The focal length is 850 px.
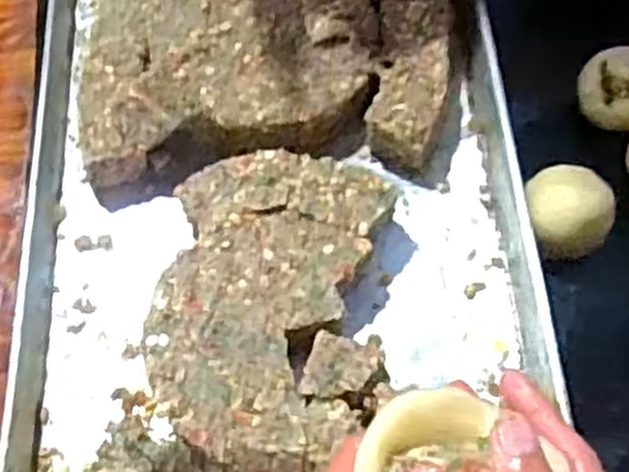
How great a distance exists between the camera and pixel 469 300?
27.17 inches

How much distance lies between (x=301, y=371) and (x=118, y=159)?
0.248 m

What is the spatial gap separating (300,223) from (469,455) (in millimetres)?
352

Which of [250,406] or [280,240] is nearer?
[250,406]

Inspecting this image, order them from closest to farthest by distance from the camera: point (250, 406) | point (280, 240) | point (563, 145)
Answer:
point (250, 406)
point (280, 240)
point (563, 145)

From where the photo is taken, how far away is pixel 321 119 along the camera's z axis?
0.732m

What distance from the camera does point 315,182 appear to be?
2.222ft

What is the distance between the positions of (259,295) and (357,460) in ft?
0.963

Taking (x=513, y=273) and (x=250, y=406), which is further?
(x=513, y=273)

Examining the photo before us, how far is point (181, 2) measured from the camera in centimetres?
77.5

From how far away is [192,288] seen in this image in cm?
64.0

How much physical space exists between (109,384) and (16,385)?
72 mm

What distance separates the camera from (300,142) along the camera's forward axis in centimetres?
74.9

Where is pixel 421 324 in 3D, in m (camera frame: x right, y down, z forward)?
(0.085, 0.070, 0.681)

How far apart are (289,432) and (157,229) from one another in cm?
24.2

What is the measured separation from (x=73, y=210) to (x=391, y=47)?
0.314 meters

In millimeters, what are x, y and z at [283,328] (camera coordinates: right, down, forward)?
(-23, 68, 624)

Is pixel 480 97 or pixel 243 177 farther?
pixel 480 97

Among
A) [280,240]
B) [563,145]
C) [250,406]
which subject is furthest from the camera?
[563,145]

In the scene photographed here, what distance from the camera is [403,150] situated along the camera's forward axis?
0.713m

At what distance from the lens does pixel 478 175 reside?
0.740m

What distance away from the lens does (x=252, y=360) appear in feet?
2.006

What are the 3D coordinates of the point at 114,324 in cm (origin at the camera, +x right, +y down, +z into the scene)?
(-16.5, 7.3, 68.7)
